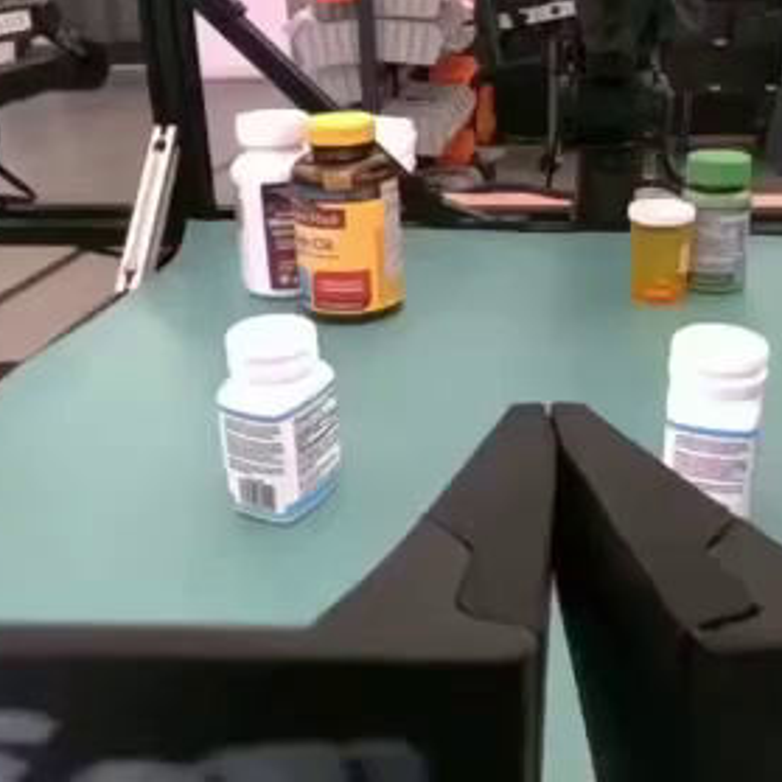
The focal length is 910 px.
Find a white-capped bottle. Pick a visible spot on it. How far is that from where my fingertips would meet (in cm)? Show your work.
Where the fingertips would meet: pixel (542, 436), depth ≈ 10.9 cm
White-capped bottle: pixel (267, 127), depth ≈ 62.4 cm
Ahead = object depth − fingertip depth = 62.4 − 10.9 = 51.5 cm
Right of the fingertips ≈ -13.9 cm
Down from the fingertips ≈ -12.4 cm
Distance = √(ahead² + right² + down²) = √(51.5² + (-13.9)² + (-12.4)²) = 54.8 cm
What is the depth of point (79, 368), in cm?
55.0
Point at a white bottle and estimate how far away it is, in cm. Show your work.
Position in the image: (278, 393)
Edge pixels: (270, 315), (286, 522)
Apparent size = √((286 − 270)² + (522 − 315)²) = 208 px
Real size ≈ 9.0 cm
Depth = focal length × real size ÷ apparent size = 910 × 9.0 ÷ 208 = 39.4 cm
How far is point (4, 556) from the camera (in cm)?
38.6
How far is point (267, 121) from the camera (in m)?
0.625
